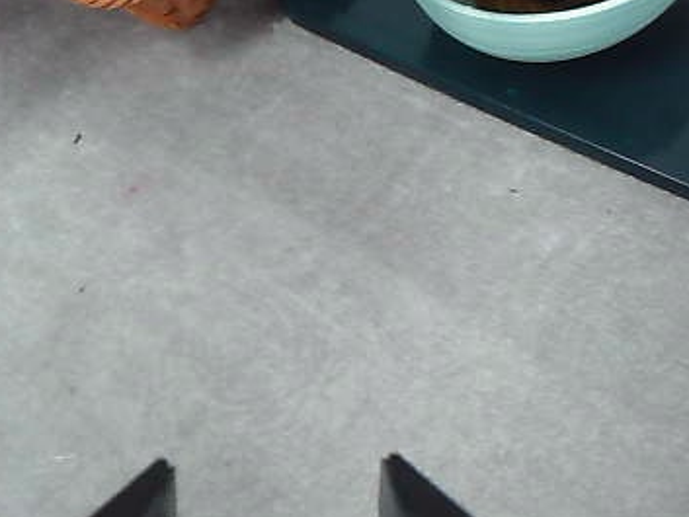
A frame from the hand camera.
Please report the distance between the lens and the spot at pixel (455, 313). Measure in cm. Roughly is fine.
32 centimetres
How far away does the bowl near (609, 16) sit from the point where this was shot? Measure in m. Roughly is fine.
0.30 metres
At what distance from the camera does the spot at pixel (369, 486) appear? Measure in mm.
305 millimetres
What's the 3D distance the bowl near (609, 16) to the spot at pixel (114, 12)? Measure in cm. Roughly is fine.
24 centimetres
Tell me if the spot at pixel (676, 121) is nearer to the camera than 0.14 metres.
Nope
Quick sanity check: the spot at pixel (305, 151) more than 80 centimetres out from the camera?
Nope
